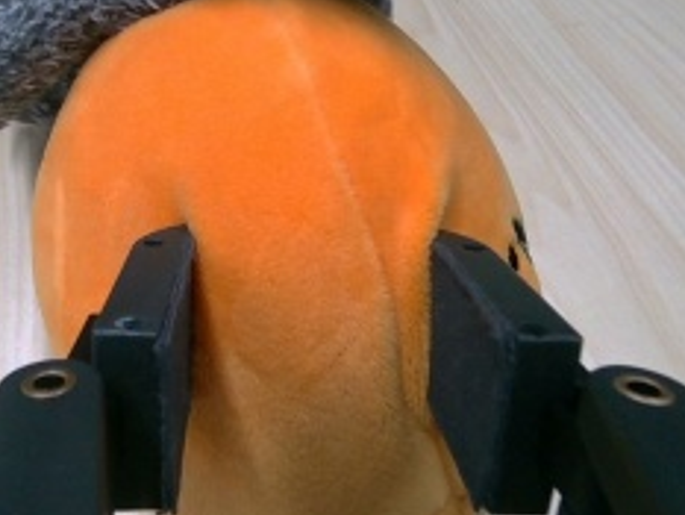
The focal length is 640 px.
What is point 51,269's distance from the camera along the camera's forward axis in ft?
0.373

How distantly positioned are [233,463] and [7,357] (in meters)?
0.127

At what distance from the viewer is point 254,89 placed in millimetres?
93

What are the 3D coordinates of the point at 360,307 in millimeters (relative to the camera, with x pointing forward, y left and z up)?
(91, -2, -7)

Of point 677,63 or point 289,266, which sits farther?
point 677,63

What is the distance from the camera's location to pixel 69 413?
60mm

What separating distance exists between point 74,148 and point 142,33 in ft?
0.091

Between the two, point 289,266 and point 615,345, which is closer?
point 289,266

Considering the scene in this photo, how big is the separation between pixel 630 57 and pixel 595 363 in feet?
0.586

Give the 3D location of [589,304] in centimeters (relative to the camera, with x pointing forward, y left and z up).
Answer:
(23.7, -8.4, -1.6)

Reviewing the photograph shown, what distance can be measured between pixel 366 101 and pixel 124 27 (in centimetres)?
6.6

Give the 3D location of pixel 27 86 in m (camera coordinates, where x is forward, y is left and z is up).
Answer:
(0.137, 0.073, 0.040)

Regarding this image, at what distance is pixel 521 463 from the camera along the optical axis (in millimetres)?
78

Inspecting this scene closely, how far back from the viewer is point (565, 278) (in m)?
0.243

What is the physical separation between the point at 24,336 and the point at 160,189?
0.125 meters

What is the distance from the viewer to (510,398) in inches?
2.97

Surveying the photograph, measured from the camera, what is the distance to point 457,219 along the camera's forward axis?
10.5 centimetres

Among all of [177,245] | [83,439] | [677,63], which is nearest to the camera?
[83,439]

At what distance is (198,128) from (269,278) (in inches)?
1.00

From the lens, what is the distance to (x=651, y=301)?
24.3cm

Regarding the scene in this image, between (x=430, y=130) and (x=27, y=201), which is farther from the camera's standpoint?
(x=27, y=201)

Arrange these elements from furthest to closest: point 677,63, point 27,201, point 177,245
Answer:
point 677,63 > point 27,201 > point 177,245

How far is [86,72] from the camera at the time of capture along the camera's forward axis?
0.132 metres
